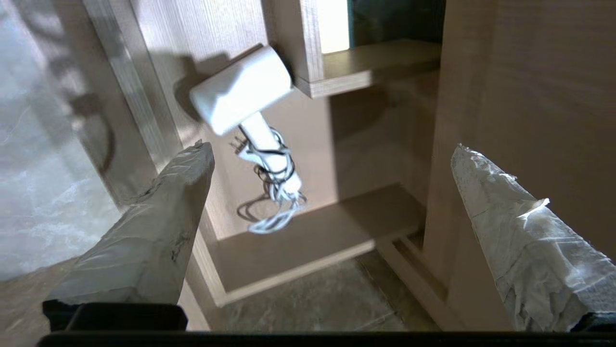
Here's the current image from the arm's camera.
1. Point to the dryer, then give the depth in mm.
(240, 89), 386 millimetres
2. how far away is point (260, 151) from the camera in this shot
The distance between the lens and point (260, 151) is 467 millimetres.
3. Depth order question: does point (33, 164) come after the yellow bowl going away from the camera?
There isn't a yellow bowl in this view.
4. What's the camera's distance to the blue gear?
I can't tell, because I don't see any blue gear.
5. Range to point (571, 185)?
Point (571, 185) has a depth from the camera of 241 millimetres.
